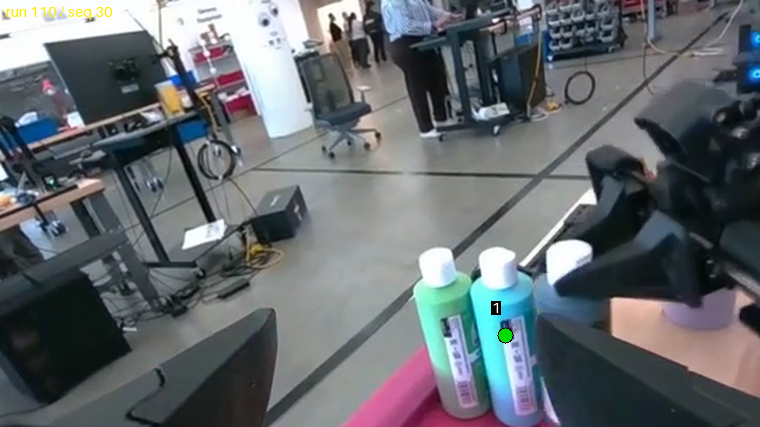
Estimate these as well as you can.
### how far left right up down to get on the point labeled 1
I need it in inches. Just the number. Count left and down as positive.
-3.8, +5.1

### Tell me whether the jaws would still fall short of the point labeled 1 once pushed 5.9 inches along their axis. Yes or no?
Yes

